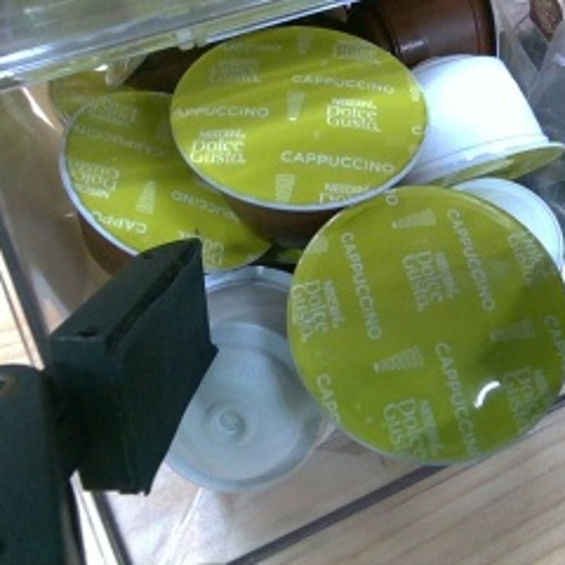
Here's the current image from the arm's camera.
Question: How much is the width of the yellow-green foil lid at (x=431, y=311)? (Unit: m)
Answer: 0.052

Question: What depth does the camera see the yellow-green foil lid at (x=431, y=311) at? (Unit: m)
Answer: 0.094

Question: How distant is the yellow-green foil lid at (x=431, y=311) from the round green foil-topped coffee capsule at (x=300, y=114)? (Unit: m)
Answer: 0.048

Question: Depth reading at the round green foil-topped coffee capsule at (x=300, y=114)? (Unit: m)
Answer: 0.104

